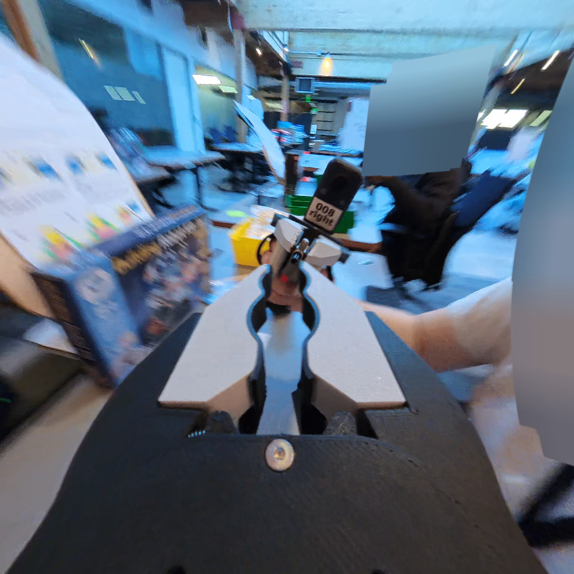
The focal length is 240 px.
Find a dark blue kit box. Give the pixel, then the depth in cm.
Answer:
(140,295), 40.2 cm

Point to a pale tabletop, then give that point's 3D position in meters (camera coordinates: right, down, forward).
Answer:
[31,450], at (-0.349, 0.223, 0.329)

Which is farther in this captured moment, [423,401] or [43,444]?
[43,444]

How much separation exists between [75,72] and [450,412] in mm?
5935

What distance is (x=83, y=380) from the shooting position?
0.419 m

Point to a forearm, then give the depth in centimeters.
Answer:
(434,329), 38.9 centimeters

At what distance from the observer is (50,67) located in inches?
85.26

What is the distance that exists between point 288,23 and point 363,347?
6.964m

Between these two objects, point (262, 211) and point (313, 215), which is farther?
point (262, 211)

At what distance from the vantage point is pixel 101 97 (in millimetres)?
4094

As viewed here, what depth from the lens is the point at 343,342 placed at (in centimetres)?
8.1

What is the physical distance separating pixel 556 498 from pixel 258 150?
16.439ft

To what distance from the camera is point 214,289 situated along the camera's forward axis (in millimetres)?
663

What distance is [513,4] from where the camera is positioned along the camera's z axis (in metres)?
3.872

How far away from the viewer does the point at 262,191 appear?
1.611 m

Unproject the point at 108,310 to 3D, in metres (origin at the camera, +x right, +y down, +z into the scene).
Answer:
(-0.260, 0.035, 0.350)

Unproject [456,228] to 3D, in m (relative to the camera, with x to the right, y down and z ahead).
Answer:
(0.881, -0.303, 1.248)

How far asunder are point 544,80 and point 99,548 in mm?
7649

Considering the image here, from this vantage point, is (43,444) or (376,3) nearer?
(43,444)

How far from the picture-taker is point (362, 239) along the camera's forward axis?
1000mm
